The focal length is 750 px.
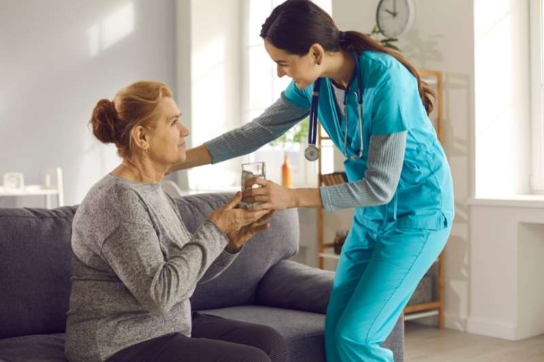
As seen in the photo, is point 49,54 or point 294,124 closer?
point 294,124

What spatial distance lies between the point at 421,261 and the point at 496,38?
2.48 meters

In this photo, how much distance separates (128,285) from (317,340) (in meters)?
0.84

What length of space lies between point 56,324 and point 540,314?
2.76m

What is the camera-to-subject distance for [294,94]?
90.8 inches

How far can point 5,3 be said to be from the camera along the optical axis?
5223mm

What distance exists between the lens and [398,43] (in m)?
4.40

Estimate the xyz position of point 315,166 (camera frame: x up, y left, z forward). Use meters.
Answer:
(0.10, -0.31, 5.22)

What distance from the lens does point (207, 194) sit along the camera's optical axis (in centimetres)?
277

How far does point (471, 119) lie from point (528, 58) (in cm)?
55

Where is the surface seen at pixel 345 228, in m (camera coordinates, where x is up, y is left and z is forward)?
(-0.30, -0.46, 4.66)

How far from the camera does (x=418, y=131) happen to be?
197 centimetres

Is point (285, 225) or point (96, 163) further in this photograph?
point (96, 163)

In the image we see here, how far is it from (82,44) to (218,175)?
1.44 meters

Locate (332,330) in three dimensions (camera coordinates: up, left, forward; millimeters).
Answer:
(-417, -170, 2090)

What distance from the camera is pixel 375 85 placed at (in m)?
1.92

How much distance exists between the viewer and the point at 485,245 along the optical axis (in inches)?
158

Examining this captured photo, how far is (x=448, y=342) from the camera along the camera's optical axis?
12.6 ft

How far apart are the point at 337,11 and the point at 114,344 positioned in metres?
3.39

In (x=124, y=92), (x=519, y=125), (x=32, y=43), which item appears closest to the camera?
(x=124, y=92)

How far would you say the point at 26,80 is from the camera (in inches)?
210

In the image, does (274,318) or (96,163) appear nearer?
(274,318)

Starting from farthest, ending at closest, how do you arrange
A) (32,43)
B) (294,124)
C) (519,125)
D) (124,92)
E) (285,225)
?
(32,43) > (519,125) > (285,225) > (294,124) > (124,92)
